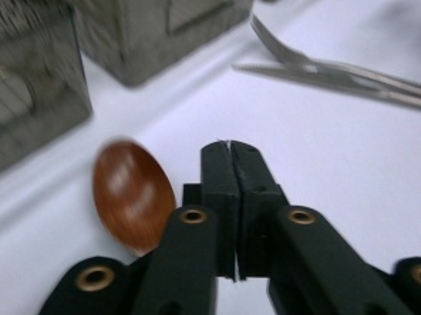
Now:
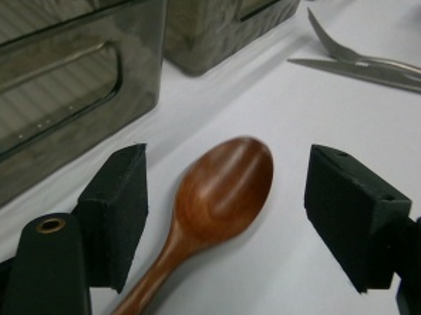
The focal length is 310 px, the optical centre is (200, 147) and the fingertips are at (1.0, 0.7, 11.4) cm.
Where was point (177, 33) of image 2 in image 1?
[109, 47]
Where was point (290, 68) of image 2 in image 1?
[234, 76]
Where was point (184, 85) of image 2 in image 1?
[121, 97]
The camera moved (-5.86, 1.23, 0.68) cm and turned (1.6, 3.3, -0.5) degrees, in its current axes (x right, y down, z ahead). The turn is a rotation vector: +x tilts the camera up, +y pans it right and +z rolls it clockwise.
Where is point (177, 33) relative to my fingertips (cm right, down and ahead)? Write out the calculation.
Match in image 1: (109, 47)
Lens distortion: small
Without the rotation = (109, 47) rotated by (-1.6, -3.3, 0.5) degrees = (91, 54)
Shift in x = 91 − 177 = -86 px
Pixels from centre = 91 − 200 = -109 px
Depth = (focal length × move right − pixels from centre × move ahead) / shift = (310 × (-5.86) − (-109) × 0.68) / (-86) = (-1816.6 − (-74.12)) / (-86) = -1742.48 / (-86) = 20.3 cm
Right of the camera ≈ -1.6 cm
Down from the camera ≈ -7.6 cm
From the fingertips = (right, down, depth) − fingertips = (-1.6, -7.6, 20.3) − (1.0, 0.7, 11.4) = (-2.6, -8.3, 8.9) cm
Would the fingertips close on that exact spot? no
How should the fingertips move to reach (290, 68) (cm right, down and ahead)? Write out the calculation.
Match in image 1: (234, 76)
Lens distortion: small
Without the rotation = (234, 76) rotated by (-1.6, -3.3, 0.5) degrees = (216, 86)
Shift in x = 216 − 290 = -74 px
Pixels from centre = 216 − 200 = 16 px
Depth = (focal length × move right − pixels from centre × move ahead) / shift = (310 × (-5.86) − 16 × 0.68) / (-74) = (-1816.6 − 10.88) / (-74) = -1827.48 / (-74) = 24.7 cm
Right of the camera = (x − centre x) × depth / focal length = (290 − 200) × 24.7 / 310 = 7.2 cm
Down from the camera = (y − centre y) × depth / focal length = (68 − 147) × 24.7 / 310 = -6.3 cm
From the fingertips = (right, down, depth) − fingertips = (7.2, -6.3, 24.7) − (1.0, 0.7, 11.4) = (6.2, -7.0, 13.3) cm
Would the fingertips close on that exact spot? no
